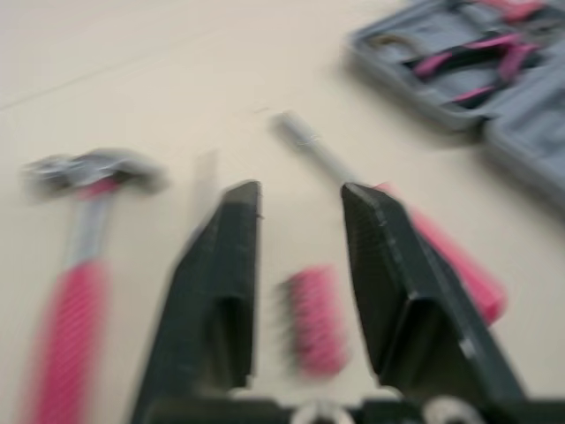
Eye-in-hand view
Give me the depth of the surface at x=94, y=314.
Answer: approx. 171 millimetres
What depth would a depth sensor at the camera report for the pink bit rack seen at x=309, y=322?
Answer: approx. 164 millimetres
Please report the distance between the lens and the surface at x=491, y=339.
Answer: approx. 60 millimetres
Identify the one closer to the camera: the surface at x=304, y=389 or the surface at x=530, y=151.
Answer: the surface at x=304, y=389
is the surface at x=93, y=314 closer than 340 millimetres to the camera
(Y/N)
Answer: Y
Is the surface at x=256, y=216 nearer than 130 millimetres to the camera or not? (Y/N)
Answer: Y
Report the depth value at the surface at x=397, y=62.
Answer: approx. 274 millimetres
